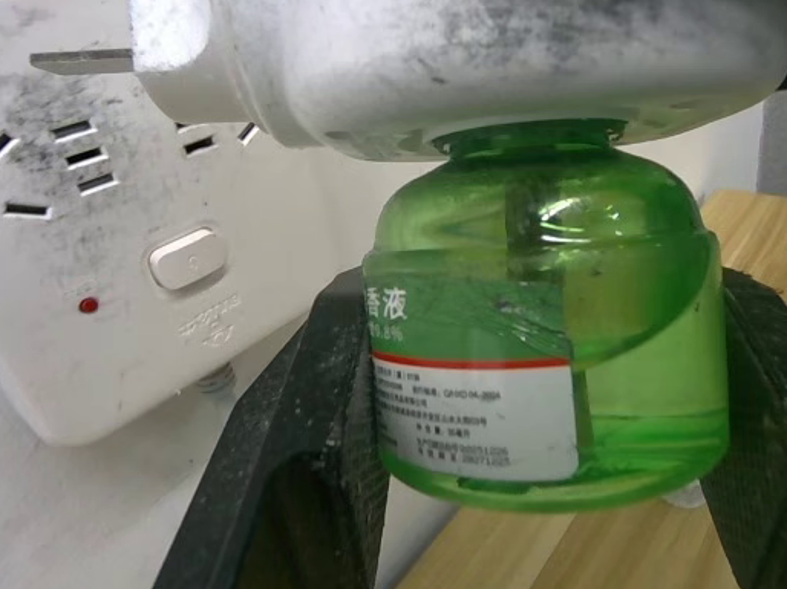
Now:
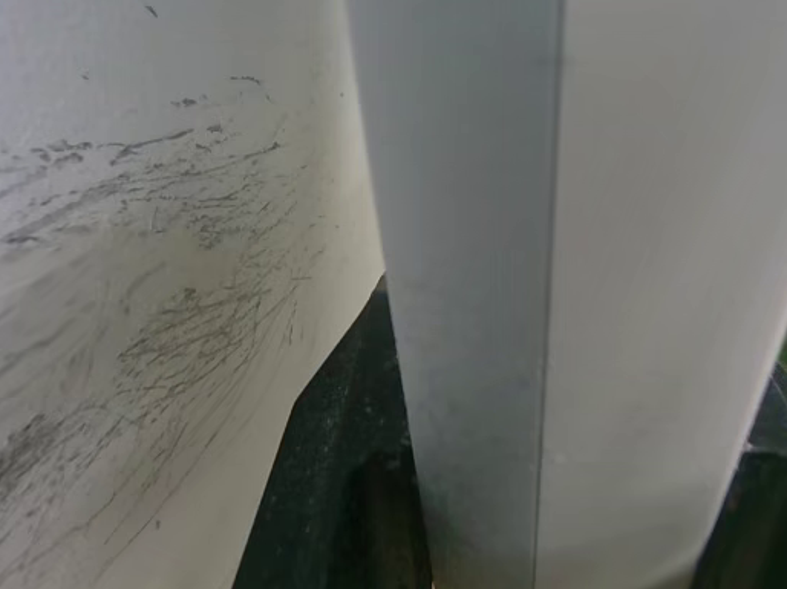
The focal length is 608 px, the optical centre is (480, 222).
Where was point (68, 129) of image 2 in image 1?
out of view
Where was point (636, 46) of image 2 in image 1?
out of view
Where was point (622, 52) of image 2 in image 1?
out of view
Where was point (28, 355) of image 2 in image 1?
out of view
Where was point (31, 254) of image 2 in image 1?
out of view
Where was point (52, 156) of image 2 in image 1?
out of view
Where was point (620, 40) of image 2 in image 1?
out of view
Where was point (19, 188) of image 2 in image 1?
out of view
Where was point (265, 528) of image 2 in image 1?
on the gripper
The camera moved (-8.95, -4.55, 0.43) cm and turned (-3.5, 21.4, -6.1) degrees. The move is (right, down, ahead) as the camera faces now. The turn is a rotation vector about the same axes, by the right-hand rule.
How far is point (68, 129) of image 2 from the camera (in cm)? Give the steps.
In image 1: out of view, so can't triangulate
Estimated depth: about 6.6 cm
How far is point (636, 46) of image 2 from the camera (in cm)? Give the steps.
In image 1: out of view, so can't triangulate
Estimated depth: about 3.8 cm
